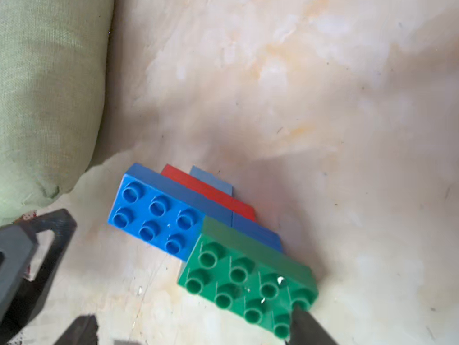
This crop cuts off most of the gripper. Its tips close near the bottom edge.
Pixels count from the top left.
From the jaws, how far left or right is the green brick at (250, 283)? Measure in centimetres.
2.9 cm to the right.
Teleop check — nudging the hand 10 cm forward, would it still be short of the green brick at (250, 283)? Write 1 for yes and 0 for no.
0
